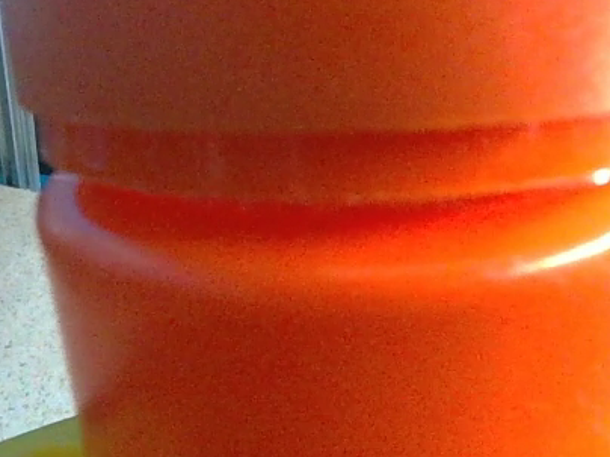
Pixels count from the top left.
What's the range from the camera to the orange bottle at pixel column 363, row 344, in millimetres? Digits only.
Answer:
45
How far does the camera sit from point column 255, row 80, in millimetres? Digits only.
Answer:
43
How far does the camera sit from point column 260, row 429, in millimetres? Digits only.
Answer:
49
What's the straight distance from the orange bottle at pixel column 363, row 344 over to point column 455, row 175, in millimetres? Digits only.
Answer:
15
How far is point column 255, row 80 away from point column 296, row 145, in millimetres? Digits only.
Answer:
6
